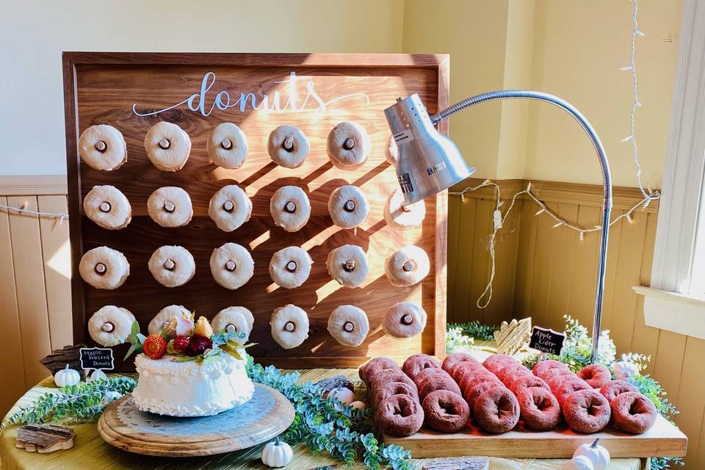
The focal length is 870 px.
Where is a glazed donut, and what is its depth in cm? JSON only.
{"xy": [104, 268], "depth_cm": 171.8}
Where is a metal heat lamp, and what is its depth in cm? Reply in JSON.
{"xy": [450, 167], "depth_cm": 143.1}
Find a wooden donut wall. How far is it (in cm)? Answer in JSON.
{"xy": [260, 181], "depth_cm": 179.0}
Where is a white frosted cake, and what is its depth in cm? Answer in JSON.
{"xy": [191, 385], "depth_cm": 140.7}
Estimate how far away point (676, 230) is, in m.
1.823
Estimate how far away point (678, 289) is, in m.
1.830
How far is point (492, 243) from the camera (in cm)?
223.3
